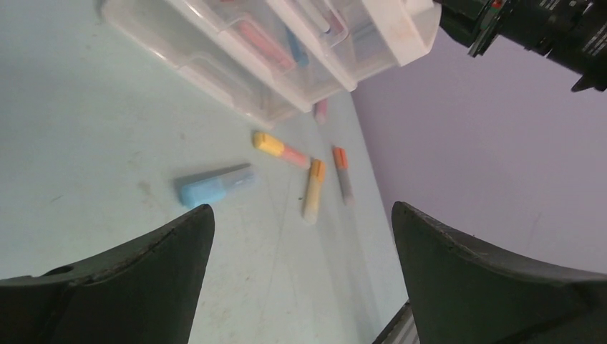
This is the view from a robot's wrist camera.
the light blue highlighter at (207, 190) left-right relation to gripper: left
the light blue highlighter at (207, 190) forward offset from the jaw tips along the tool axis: 9.3 cm
